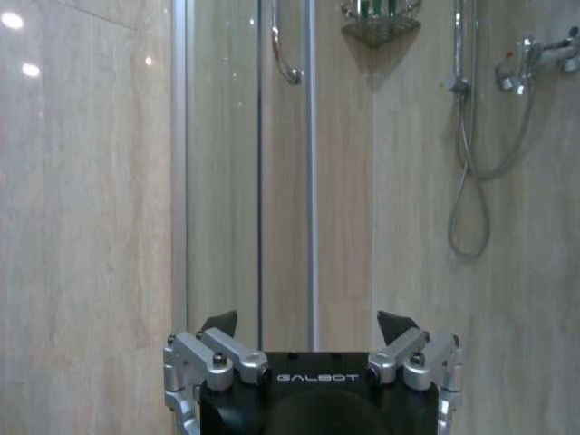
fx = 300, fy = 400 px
The shower hose @ <471, 182> appears at a camera distance of 100 centimeters.
The distance from the camera to pixel <356, 38> is 123 centimeters.
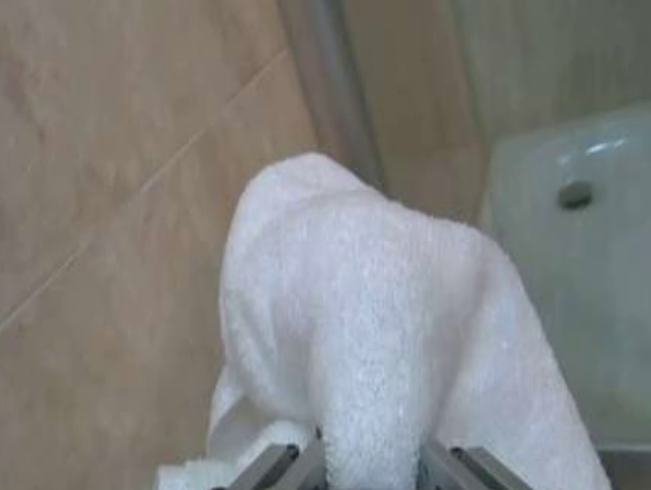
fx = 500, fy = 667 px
The towel @ <374, 319> appears at a camera distance of 18 centimeters.
The distance from the camera to pixel <522, 374> is 21 centimeters.
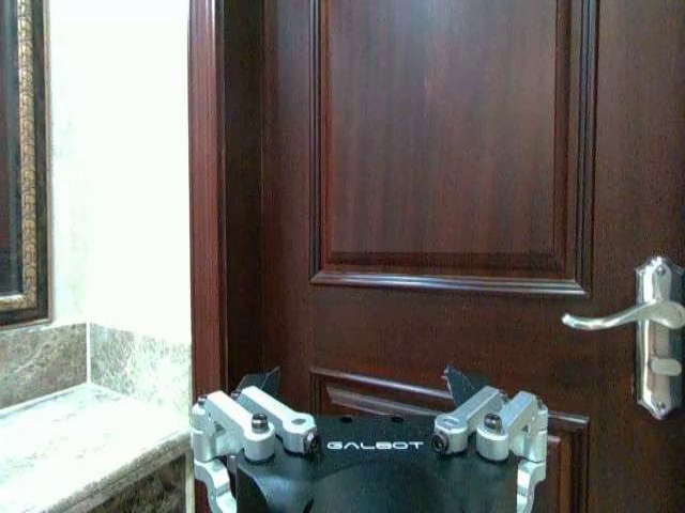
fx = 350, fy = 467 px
Pixel <36, 441> appears at a camera distance of 60 centimeters.
The distance from the camera to the silver door handle @ <626, 316> is 41 centimeters.
